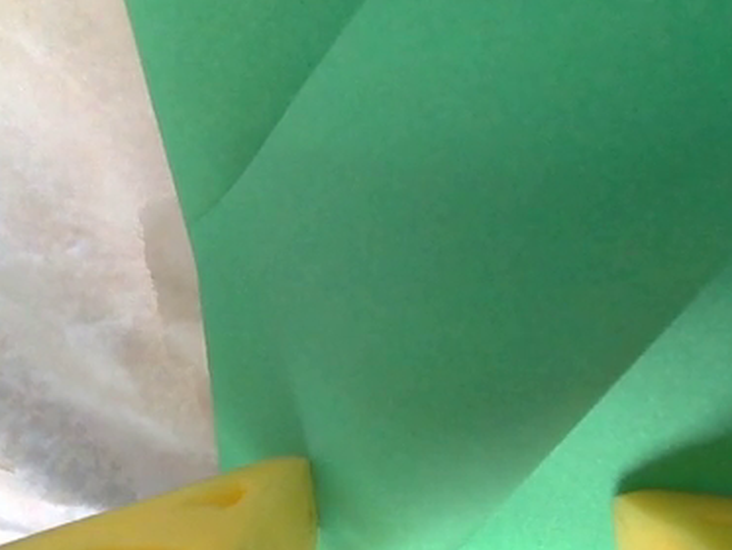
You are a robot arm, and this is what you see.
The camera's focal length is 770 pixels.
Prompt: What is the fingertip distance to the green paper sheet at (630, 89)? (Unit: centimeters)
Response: Around 5.8 cm to the green paper sheet.

